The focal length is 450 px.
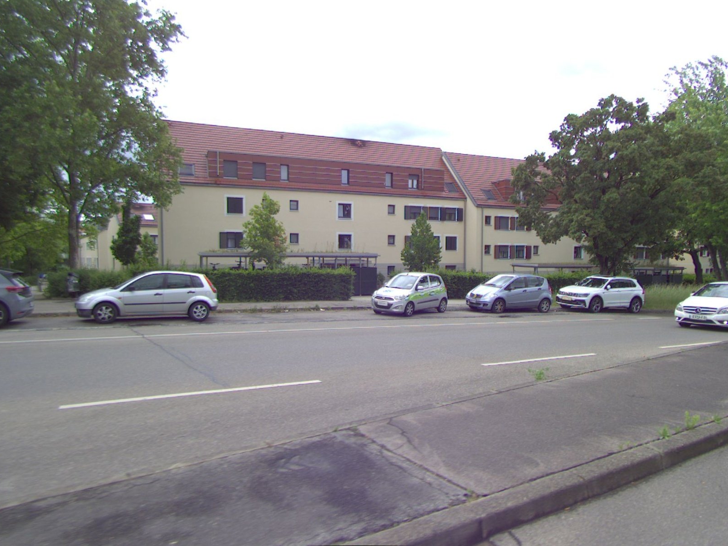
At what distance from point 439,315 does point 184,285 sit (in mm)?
8367

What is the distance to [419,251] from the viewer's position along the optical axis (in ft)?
113

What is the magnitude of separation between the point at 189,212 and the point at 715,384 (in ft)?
119

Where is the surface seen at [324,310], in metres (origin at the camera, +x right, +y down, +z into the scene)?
(-1.42, 1.32, 16.12)

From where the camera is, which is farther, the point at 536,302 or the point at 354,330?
the point at 536,302

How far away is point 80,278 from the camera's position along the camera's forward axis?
2036cm

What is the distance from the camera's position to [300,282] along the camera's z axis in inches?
954

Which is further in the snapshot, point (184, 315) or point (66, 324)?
point (184, 315)

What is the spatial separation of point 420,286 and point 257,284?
31.7 feet

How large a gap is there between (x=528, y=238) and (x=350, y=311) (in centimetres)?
3580

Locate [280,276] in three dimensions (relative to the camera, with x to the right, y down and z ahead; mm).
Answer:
(-4397, 175, 23640)

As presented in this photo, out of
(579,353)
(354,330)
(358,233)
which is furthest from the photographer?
(358,233)

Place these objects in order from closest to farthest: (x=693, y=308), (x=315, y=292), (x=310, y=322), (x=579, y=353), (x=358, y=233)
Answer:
1. (x=579, y=353)
2. (x=310, y=322)
3. (x=693, y=308)
4. (x=315, y=292)
5. (x=358, y=233)

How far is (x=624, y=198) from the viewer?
26496 millimetres

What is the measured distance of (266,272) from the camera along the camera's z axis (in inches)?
909

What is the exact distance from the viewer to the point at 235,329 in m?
11.0

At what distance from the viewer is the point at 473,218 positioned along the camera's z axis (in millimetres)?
44296

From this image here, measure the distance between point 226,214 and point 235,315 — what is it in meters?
25.0

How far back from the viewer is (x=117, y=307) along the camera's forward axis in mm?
12541

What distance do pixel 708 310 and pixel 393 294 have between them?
10.2m

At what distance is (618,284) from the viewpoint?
21292 mm

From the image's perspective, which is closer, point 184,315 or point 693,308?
point 184,315

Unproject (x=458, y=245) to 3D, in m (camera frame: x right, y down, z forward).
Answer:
(9.64, -2.75, 45.83)
